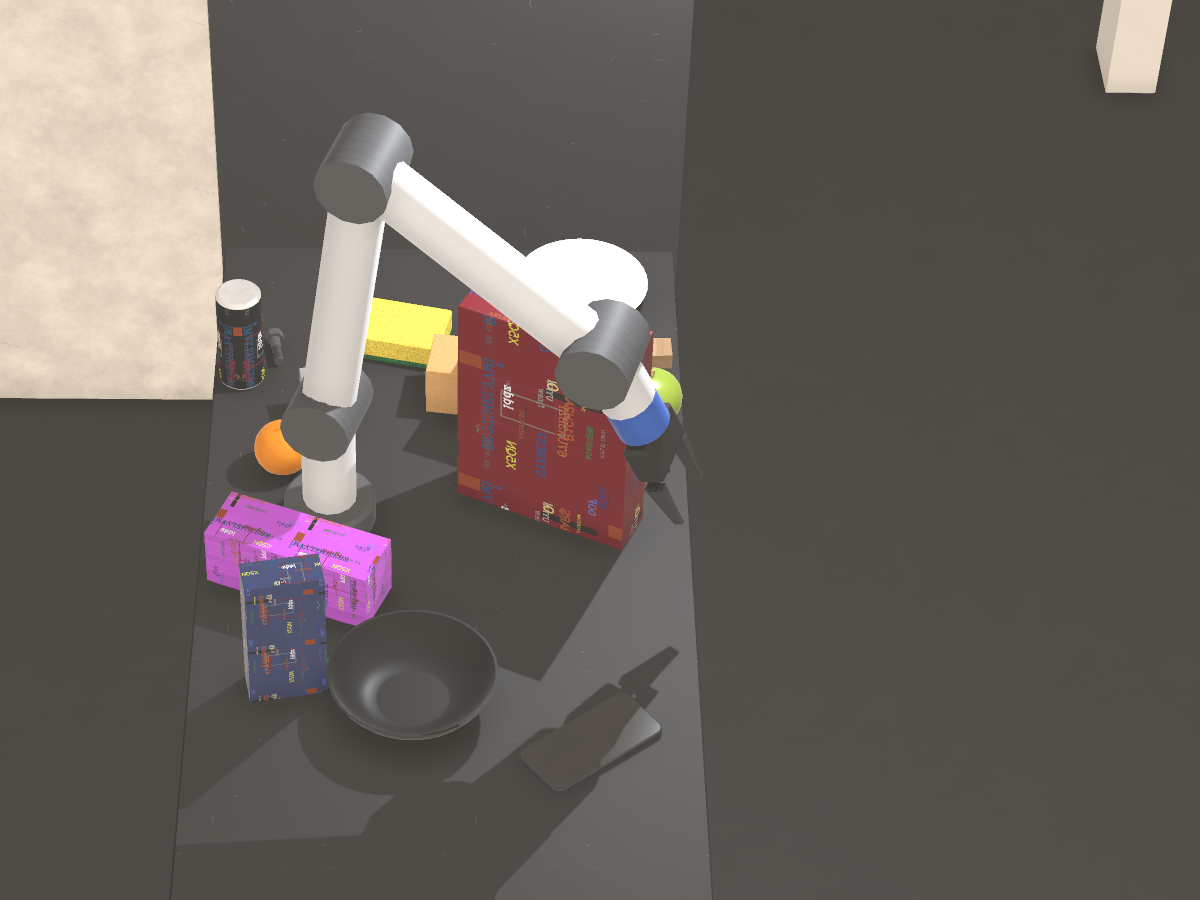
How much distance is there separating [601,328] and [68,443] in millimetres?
1948

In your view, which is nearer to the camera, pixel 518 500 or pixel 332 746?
pixel 332 746

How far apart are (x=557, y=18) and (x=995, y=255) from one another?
1766 millimetres

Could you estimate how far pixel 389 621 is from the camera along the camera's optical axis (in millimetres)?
3668

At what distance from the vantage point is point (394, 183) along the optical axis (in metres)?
3.438

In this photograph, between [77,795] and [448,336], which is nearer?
[448,336]

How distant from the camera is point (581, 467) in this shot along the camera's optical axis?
12.311 ft

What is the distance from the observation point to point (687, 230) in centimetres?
564.2

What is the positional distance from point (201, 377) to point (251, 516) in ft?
5.155

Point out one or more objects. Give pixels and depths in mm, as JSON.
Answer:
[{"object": "bolt", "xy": [275, 344], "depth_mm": 4021}, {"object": "bowl", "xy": [412, 674], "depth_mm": 3660}]

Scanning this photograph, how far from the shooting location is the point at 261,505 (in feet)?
12.258

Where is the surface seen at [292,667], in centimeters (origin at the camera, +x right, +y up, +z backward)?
(-32.9, -23.2, -360.3)

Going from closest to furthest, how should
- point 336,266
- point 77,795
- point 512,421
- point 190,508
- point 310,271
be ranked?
point 336,266
point 512,421
point 310,271
point 77,795
point 190,508

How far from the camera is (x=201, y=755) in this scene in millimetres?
3571

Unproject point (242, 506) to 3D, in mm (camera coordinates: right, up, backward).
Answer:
(-396, -63, -3734)

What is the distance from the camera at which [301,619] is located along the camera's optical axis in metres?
3.555

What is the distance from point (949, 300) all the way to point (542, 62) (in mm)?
1624

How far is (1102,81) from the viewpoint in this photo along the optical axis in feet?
19.608
